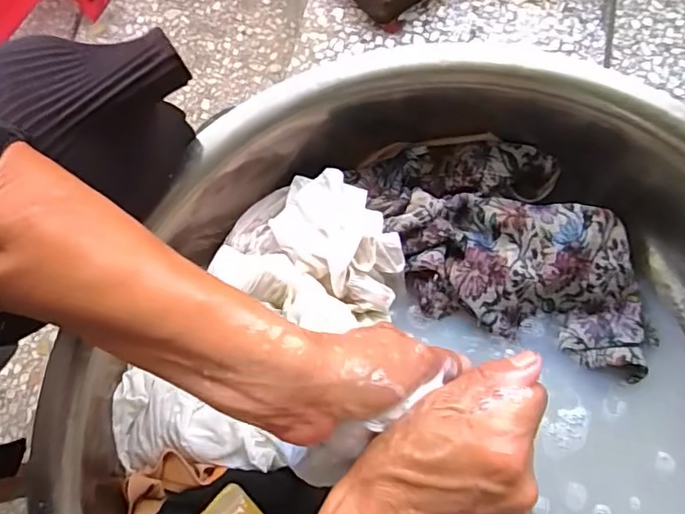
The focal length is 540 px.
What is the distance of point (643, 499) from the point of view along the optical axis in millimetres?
505

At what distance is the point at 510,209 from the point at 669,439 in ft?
0.885

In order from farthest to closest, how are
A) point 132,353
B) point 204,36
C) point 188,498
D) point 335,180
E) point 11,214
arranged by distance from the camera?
point 204,36, point 335,180, point 188,498, point 132,353, point 11,214

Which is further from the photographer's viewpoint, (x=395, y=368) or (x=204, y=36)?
(x=204, y=36)

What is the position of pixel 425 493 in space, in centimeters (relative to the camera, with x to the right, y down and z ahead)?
(4.0, 11.4, 25.8)

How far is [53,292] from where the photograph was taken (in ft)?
0.751

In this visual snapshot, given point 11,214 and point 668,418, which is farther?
point 668,418

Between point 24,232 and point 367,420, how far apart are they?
182mm

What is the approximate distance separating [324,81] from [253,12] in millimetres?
396

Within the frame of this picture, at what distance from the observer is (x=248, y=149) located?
48.0 centimetres

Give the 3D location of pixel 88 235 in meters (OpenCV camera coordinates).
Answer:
(-0.111, -0.010, 0.235)

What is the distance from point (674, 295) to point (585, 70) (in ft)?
0.791

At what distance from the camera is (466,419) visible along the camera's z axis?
0.263 m

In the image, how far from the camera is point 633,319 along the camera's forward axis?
1.761ft

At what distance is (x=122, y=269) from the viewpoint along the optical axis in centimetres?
23.8

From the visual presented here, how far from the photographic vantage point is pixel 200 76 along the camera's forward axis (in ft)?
2.503

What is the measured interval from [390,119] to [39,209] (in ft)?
1.396

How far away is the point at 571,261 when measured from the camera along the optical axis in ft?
1.674

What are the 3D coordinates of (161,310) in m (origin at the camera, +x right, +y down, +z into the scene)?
(-0.081, 0.024, 0.241)

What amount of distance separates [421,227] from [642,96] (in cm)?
22.2

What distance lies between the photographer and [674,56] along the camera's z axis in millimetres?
658

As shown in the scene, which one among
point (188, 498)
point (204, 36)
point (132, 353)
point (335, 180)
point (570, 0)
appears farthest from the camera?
point (204, 36)
